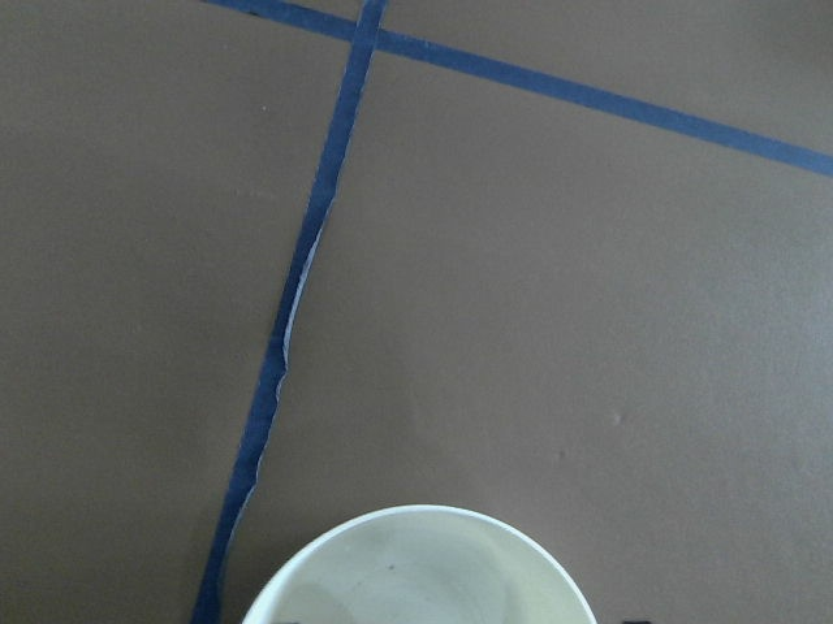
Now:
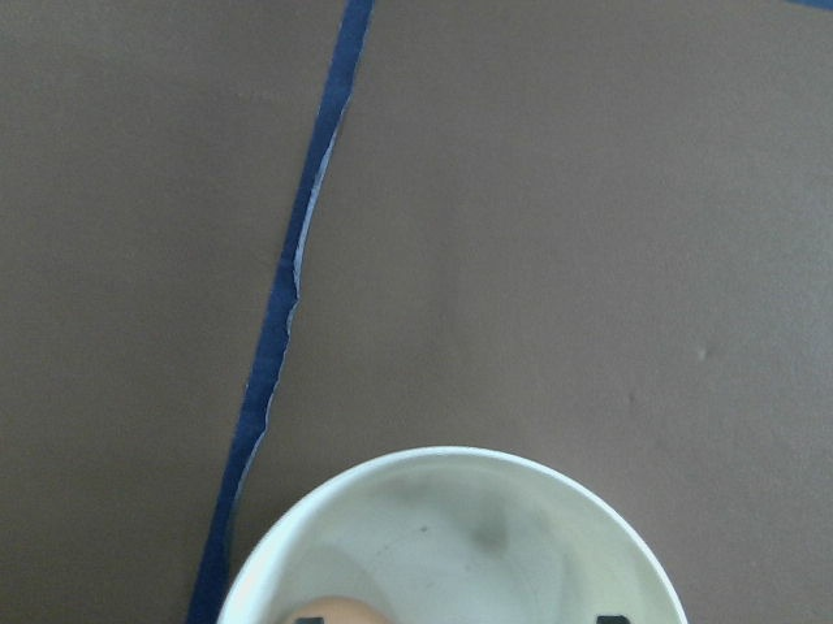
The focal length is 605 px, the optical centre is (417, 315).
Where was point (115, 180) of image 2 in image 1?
[124, 263]
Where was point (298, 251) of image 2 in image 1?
[287, 329]
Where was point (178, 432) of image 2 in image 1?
[179, 486]
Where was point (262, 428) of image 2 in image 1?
[252, 482]
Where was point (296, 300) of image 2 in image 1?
[284, 372]
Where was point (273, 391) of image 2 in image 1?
[264, 450]
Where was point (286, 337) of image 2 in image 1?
[276, 403]
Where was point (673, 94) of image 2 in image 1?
[597, 206]
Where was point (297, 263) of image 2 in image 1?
[286, 339]
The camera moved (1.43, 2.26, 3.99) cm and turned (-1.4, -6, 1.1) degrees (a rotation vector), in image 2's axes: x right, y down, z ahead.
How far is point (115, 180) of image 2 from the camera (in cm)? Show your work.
Match in image 1: (124, 263)
Lens distortion: small
Corrected for the turn = (124, 263) rotated by (1.4, 6, -1.1) degrees = (197, 255)
Parallax in x = 197 - 115 = 82 px
Pixels from centre = 197 - 417 = -220 px
Depth = (focal length * move right - pixels from centre * move ahead) / parallax = (605 * 1.43 - (-220) * 3.99) / 82 = (865.15 - (-877.8)) / 82 = 1742.95 / 82 = 21.3 cm
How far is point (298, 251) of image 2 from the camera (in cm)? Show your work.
Match in image 1: (287, 329)
Lens distortion: small
Corrected for the turn = (287, 329) rotated by (1.4, 6, -1.1) degrees = (352, 316)
Parallax in y = 316 - 251 = 65 px
Pixels from centre = 316 - 315 = 1 px
Depth = (focal length * move down - pixels from centre * move ahead) / parallax = (605 * 2.26 - 1 * 3.99) / 65 = (1367.3 - 3.99) / 65 = 1363.31 / 65 = 21.0 cm
